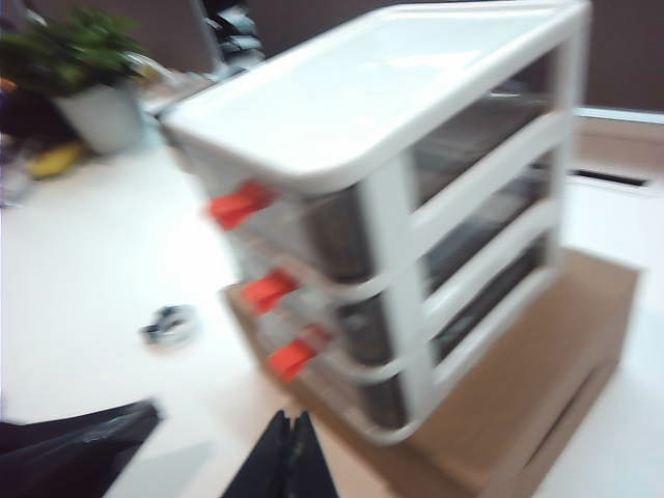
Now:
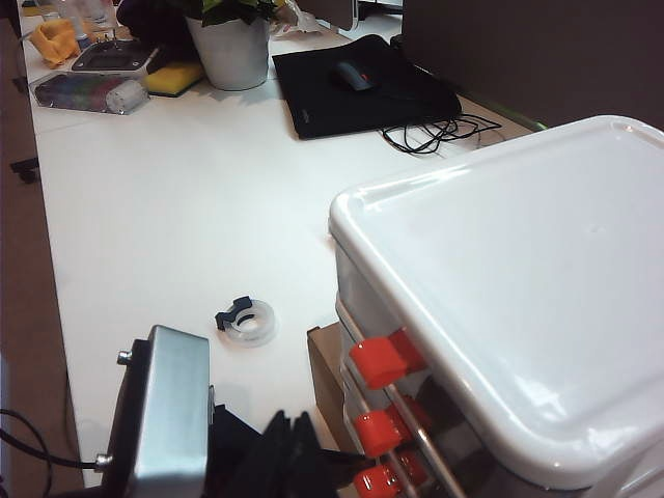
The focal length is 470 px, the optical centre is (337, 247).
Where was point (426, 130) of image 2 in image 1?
hidden
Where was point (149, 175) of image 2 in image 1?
[51, 245]
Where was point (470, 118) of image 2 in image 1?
hidden
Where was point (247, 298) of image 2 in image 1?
[165, 307]
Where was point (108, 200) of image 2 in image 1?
[14, 278]
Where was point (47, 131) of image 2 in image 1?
out of view
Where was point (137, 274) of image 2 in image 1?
[58, 327]
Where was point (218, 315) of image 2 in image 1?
[145, 330]
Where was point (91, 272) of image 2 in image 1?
[12, 341]
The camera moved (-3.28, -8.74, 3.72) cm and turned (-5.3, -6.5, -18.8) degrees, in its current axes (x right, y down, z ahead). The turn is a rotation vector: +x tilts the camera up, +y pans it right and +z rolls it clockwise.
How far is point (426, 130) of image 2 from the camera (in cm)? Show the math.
In image 1: hidden, so can't triangulate
Depth ≈ 77.0 cm
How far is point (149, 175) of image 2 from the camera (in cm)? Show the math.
In image 1: (51, 245)
Lens distortion: small
With the camera's turn undone = (51, 245) rotated by (5.3, 6.5, 18.8) degrees = (137, 124)
Parallax in y = 124 − 175 = -51 px
Pixels from centre = 124 − 247 = -123 px
Depth = (focal length × move down − pixels from centre × move ahead) ÷ parallax = (470 × (-8.74) − (-123) × 3.72) ÷ (-51) = (-4107.8 − (-457.56)) ÷ (-51) = -3650.24 ÷ (-51) = 71.6 cm
